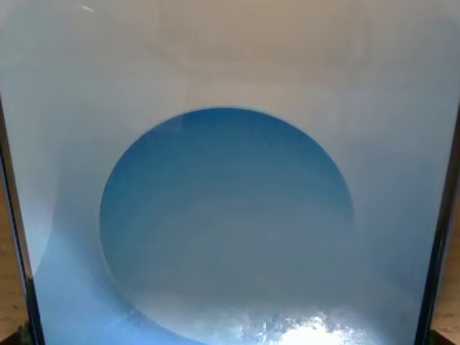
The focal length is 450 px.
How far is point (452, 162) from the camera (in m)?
0.07
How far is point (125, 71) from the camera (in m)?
0.07
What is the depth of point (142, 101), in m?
0.07
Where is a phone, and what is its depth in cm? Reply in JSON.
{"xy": [232, 87], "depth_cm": 6.8}
